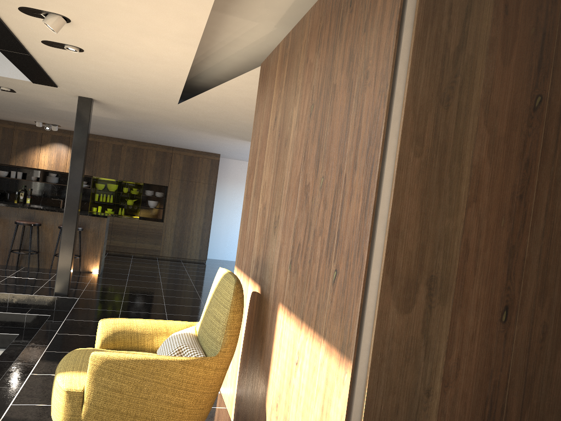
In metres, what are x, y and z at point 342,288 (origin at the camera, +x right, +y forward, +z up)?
(0.24, 1.88, -0.28)

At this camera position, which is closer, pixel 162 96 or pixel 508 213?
pixel 508 213

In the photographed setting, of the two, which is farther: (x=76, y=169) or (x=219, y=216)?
(x=219, y=216)

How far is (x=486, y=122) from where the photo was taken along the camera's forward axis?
1.80m

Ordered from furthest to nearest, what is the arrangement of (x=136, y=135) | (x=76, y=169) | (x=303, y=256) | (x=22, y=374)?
(x=136, y=135), (x=76, y=169), (x=22, y=374), (x=303, y=256)

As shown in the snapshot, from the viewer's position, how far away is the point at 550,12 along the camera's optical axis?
1.86m

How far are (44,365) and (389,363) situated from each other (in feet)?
10.9

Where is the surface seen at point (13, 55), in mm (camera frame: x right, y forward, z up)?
(-2579, 4701, 1567)

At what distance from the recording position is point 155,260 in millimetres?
11154

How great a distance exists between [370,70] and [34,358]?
4.29 m

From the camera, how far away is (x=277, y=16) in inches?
149

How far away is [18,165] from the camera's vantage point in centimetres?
1077

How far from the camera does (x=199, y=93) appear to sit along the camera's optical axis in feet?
22.6

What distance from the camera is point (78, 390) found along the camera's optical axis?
2.51 meters

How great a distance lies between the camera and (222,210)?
12.9m

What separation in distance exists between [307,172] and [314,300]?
0.68m

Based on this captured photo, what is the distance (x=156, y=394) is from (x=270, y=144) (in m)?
1.71

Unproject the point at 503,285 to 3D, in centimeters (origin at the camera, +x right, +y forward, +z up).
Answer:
(85, 186, -26)

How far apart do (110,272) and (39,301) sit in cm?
247

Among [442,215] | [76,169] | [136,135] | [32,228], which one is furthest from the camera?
[136,135]

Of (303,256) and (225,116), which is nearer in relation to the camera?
(303,256)

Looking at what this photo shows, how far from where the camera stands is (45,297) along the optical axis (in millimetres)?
6404

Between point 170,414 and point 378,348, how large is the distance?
1.40 m
